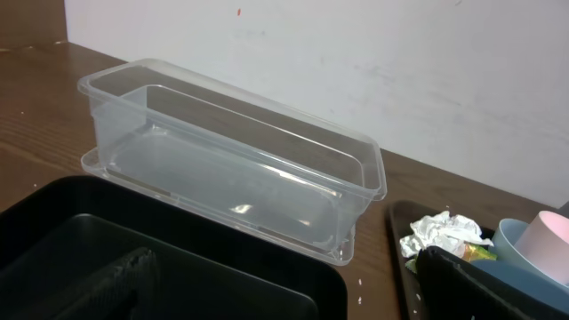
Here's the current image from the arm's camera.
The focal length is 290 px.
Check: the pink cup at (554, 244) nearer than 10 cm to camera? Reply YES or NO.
NO.

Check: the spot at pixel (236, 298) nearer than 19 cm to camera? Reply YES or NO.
NO.

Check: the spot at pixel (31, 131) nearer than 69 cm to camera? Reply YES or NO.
YES.

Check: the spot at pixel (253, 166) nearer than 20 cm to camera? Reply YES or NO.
NO.

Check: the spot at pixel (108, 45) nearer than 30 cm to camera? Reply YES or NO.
NO.

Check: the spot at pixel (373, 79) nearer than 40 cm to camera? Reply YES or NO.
NO.

